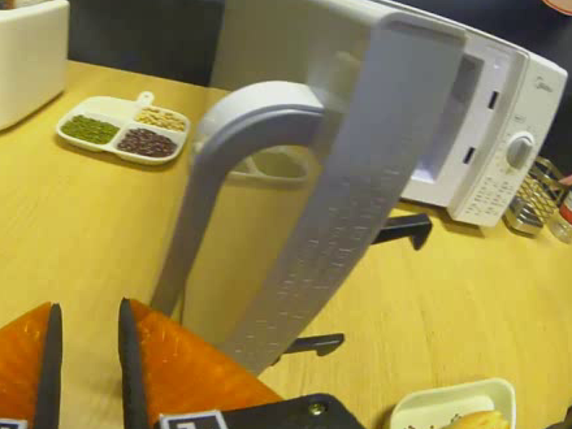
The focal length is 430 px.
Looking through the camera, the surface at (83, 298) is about 0.285m away.
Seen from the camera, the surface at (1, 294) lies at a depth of 0.255m.
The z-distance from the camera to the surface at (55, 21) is 0.438m.
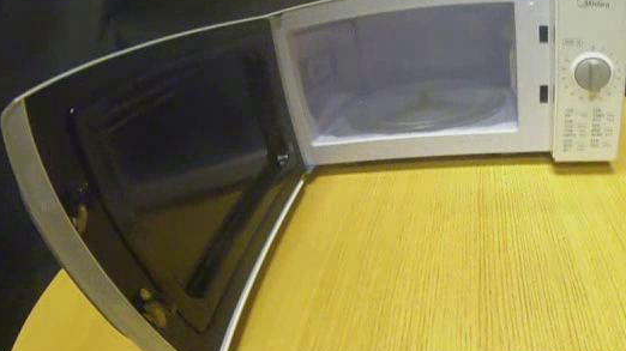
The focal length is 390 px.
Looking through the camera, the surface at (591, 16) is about 0.283m away.
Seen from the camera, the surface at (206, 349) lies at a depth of 0.270m.
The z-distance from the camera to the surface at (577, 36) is 0.300m.
